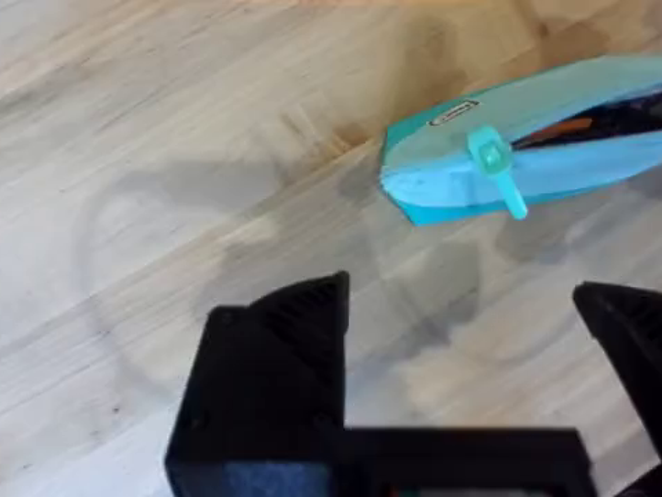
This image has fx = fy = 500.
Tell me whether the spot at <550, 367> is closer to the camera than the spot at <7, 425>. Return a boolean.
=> false
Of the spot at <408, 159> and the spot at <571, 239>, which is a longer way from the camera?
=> spot at <571, 239>
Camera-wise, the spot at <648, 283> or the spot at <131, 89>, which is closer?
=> spot at <131, 89>
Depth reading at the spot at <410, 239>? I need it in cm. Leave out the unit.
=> 37.6
